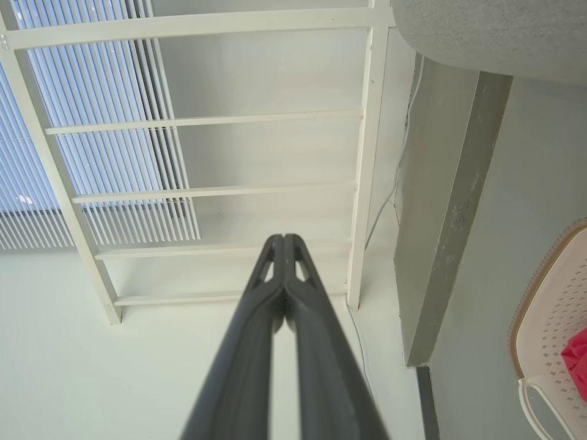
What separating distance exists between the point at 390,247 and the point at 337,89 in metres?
0.590

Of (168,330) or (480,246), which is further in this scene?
(168,330)

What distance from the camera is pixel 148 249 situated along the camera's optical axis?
979 mm

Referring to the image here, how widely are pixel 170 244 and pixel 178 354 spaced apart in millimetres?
387

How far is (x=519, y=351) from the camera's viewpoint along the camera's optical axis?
460 mm

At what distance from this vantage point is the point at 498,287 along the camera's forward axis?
2.269ft

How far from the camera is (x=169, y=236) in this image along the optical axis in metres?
1.036

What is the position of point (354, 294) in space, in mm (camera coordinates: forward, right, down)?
(1042, 210, 255)

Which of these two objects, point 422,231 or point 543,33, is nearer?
point 543,33

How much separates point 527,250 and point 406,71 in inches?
24.04

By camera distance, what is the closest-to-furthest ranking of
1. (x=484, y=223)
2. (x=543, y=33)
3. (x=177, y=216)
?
1. (x=543, y=33)
2. (x=484, y=223)
3. (x=177, y=216)

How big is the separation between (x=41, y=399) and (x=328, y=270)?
1.105m

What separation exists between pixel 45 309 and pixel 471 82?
4.973 feet

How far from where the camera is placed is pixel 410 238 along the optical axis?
0.972 metres

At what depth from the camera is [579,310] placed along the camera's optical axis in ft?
1.401

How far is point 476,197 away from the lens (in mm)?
736

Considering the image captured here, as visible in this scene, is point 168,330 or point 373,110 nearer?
point 373,110

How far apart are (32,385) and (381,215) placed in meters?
1.402

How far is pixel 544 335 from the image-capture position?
451mm

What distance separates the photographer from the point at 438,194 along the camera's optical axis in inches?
31.13

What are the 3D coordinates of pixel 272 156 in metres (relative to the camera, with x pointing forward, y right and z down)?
(1.064, -0.074, -0.227)

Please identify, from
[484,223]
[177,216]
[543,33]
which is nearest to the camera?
[543,33]

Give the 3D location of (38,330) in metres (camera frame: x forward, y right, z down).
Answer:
(1.040, -0.948, 0.415)
